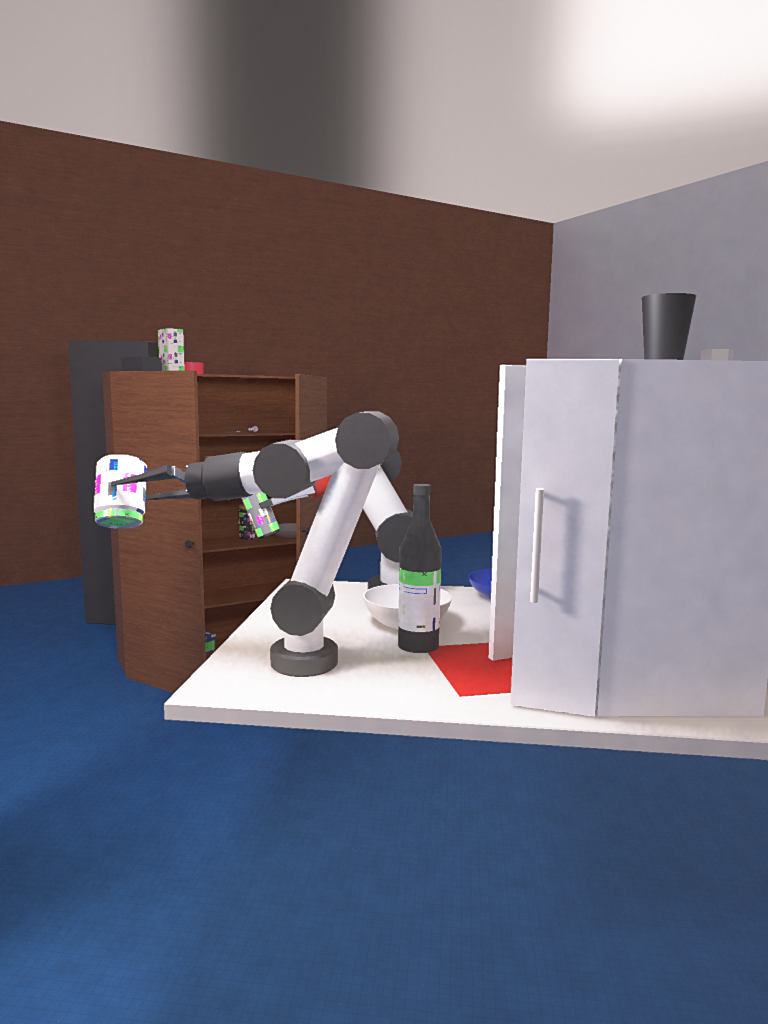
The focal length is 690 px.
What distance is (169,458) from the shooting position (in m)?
2.390

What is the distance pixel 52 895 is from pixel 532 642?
1265 millimetres

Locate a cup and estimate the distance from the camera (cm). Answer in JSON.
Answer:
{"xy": [666, 324], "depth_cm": 105.5}

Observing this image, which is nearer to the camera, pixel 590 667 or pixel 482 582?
pixel 590 667

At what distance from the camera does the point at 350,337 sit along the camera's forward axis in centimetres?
480.1

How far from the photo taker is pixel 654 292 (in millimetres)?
4787

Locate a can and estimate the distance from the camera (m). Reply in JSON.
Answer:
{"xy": [260, 515], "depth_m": 1.530}

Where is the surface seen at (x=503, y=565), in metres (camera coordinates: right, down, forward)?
(0.205, 0.092, 1.178)

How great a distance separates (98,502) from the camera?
1.144 m

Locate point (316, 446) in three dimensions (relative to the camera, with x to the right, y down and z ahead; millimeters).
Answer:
(-106, -103, 1083)

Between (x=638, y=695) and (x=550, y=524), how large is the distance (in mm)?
285

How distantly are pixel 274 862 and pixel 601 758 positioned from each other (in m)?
1.060

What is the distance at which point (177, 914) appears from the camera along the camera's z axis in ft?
4.817

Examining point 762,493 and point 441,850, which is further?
point 441,850

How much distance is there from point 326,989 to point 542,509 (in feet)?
3.339

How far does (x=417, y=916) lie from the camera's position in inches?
57.94

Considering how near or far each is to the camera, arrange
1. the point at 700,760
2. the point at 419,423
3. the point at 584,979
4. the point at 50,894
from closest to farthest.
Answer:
the point at 584,979 < the point at 50,894 < the point at 700,760 < the point at 419,423

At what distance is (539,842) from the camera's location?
1.722 m

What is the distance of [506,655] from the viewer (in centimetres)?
121.1
